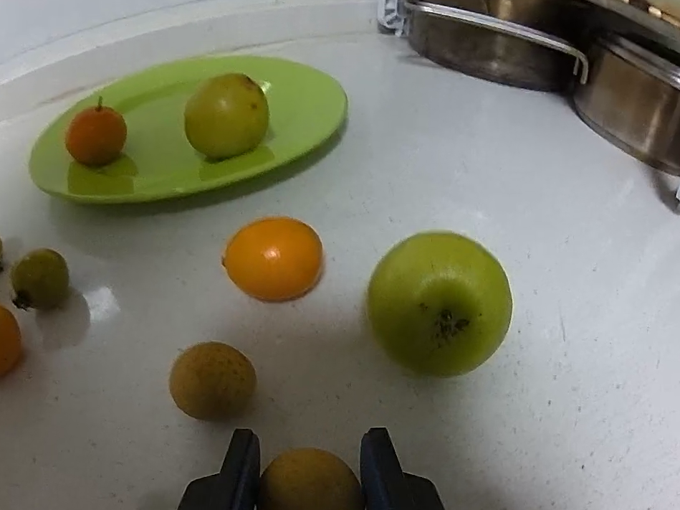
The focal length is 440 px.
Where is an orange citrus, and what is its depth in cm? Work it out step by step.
Position in the image: (273, 260)
Edge pixels: (223, 258), (322, 258)
Size in pixels = 322 - 223 = 99 px
Physical size ≈ 3.8 cm
Distance = focal length * physical size / size in pixels = 440 * 3.8 / 99 = 16.9 cm
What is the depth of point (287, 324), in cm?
17.2
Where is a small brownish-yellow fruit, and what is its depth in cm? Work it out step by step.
Position in the image: (213, 377)
Edge pixels: (169, 380), (256, 380)
Size in pixels = 256 - 169 = 87 px
Physical size ≈ 2.8 cm
Distance = focal length * physical size / size in pixels = 440 * 2.8 / 87 = 14.2 cm
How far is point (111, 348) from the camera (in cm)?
16.6
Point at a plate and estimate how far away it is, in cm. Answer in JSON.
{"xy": [157, 166], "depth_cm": 24.3}
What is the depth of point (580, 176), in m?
0.252
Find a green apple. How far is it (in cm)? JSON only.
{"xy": [440, 305], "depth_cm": 12.9}
